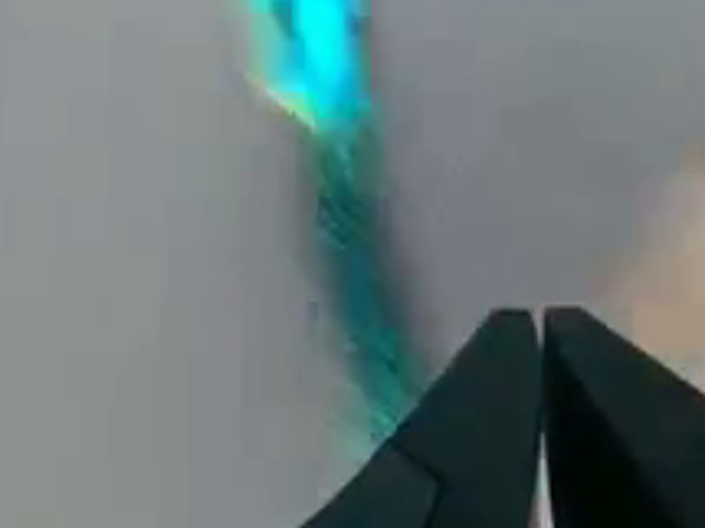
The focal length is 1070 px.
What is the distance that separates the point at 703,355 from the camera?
143mm

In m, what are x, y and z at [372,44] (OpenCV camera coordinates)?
(0.003, -0.029, 0.138)

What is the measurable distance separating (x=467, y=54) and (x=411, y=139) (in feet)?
0.044

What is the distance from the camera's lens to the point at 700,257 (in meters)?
0.140

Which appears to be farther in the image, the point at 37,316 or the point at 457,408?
the point at 37,316

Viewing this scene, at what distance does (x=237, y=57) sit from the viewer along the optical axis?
142 mm

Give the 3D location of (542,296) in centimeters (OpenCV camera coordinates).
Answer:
(2.6, 0.4, 14.4)

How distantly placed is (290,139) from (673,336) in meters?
0.058

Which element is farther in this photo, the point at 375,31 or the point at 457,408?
the point at 375,31

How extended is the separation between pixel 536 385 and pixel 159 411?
8.2 cm

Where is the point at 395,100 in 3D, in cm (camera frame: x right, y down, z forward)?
(0.6, -2.2, 14.0)

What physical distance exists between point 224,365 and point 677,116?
70mm

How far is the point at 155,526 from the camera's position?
15.8cm

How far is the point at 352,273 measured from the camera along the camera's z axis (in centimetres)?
14.5

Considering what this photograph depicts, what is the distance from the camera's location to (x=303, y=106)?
0.140 metres

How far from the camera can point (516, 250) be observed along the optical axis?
14.3 cm

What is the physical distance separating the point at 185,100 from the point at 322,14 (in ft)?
0.074

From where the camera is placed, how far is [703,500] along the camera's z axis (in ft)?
0.216

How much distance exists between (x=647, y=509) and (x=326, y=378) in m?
0.083

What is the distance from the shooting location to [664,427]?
3.01 inches

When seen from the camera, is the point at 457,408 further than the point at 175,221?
No
